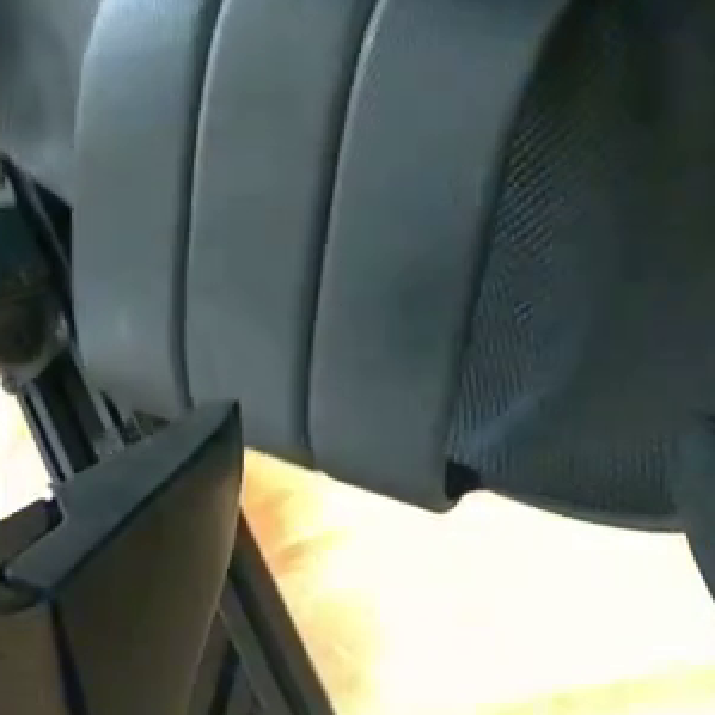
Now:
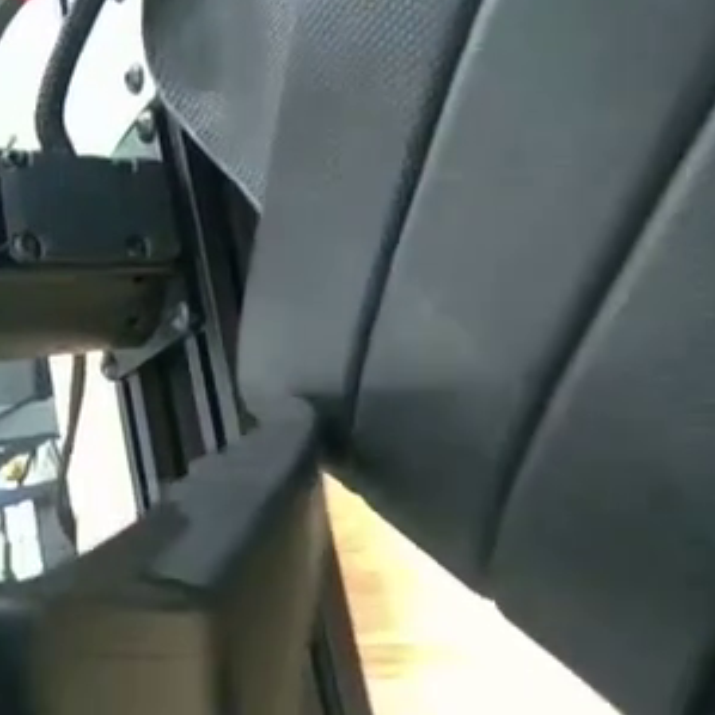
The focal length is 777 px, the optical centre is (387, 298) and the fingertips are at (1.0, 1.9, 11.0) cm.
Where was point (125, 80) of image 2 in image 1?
out of view
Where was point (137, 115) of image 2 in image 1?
out of view
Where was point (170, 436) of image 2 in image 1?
[78, 437]
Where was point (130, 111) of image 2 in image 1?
out of view
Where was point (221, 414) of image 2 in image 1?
[118, 412]
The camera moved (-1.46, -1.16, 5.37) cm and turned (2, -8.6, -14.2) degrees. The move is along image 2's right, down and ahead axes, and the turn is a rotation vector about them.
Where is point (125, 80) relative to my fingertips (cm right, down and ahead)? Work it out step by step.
Match in image 1: out of view, so can't triangulate
Estimated depth ~ 24.4 cm
Right of the camera = (x - centre x) * depth / focal length = (125 - 387) * 24.4 / 777 = -8.2 cm
Down from the camera = (y - centre y) * depth / focal length = (80 - 298) * 24.4 / 777 = -6.8 cm
Offset = (right, down, depth) - fingertips = (-8.2, -6.8, 24.4) - (1.0, 1.9, 11.0) = (-9.2, -8.7, 13.4) cm
If I closed now, would that point be between the fingertips? no
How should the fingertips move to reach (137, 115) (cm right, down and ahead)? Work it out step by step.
Match in image 1: out of view, so can't triangulate
Estimated depth ~ 23.7 cm
Right of the camera = (x - centre x) * depth / focal length = (137 - 387) * 23.7 / 777 = -7.6 cm
Down from the camera = (y - centre y) * depth / focal length = (115 - 298) * 23.7 / 777 = -5.6 cm
Offset = (right, down, depth) - fingertips = (-7.6, -5.6, 23.7) - (1.0, 1.9, 11.0) = (-8.6, -7.5, 12.7) cm
If I closed now, would that point be between the fingertips? no
